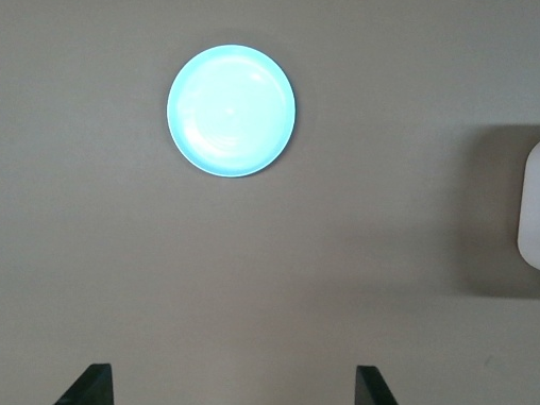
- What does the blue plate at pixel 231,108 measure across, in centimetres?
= 18.5
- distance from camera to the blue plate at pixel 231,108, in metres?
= 0.603
